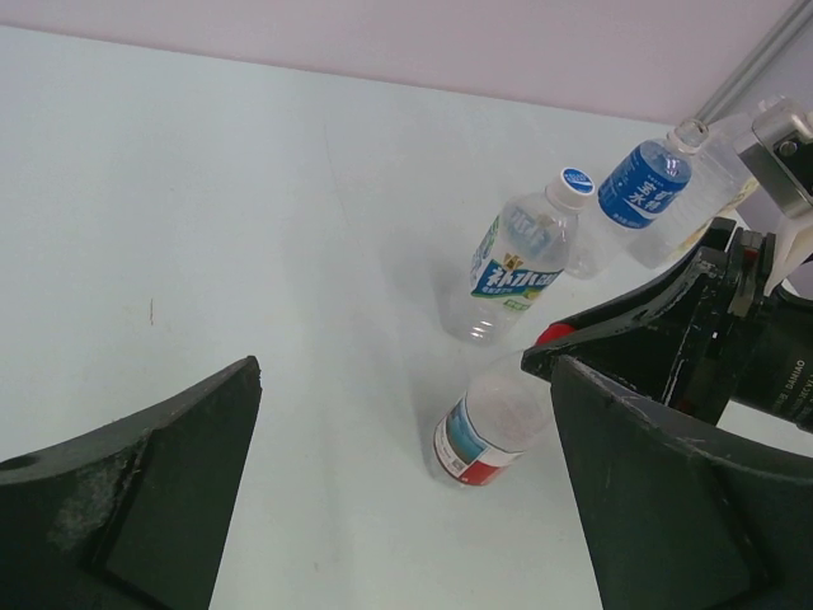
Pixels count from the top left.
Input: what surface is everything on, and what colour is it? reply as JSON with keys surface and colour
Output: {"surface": "table", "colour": "white"}
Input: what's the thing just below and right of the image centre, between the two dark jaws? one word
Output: bottle
Input: How far is it from the fingertips to the blue cap @ <574, 182>?
Output: 264 mm
Input: How far ahead, along the approach direction, is the white-and-blue-labelled bottle @ <515, 261> from the gripper fingers?
Output: 197 mm
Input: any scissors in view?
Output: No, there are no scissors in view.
